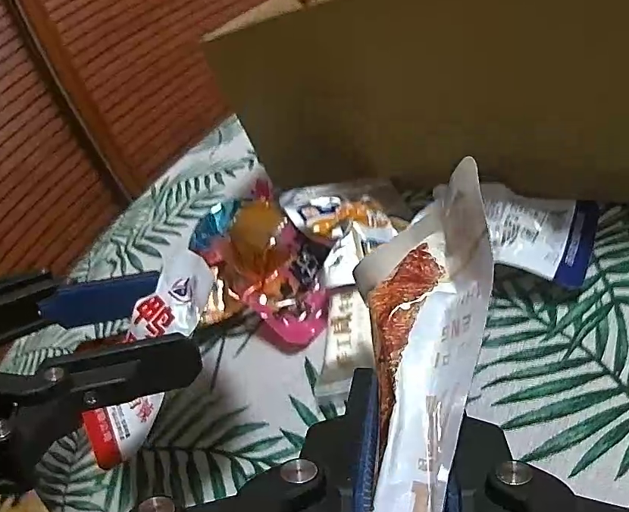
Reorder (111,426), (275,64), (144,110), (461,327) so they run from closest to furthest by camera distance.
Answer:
(461,327), (111,426), (275,64), (144,110)

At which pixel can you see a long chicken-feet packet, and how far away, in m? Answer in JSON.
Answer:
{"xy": [422, 426], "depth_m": 0.090}

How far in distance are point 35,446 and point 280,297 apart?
0.486 feet

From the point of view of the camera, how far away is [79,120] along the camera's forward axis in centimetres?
74.0

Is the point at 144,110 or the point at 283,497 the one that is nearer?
the point at 283,497

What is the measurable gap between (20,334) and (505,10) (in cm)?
24.9

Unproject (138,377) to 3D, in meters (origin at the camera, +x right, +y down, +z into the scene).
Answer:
(-0.057, 0.037, 0.138)

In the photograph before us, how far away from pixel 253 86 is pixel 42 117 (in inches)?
26.00

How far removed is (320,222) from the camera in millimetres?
237

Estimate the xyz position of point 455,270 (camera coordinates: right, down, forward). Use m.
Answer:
(0.036, 0.004, 0.117)

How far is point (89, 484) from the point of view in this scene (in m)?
0.204

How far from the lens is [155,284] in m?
0.197

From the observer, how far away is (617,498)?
0.107 meters

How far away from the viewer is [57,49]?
26.91 inches

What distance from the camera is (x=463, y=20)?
0.172 metres

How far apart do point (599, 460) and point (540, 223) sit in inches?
4.27

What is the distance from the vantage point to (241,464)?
18.1 centimetres

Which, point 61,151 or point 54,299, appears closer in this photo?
point 54,299
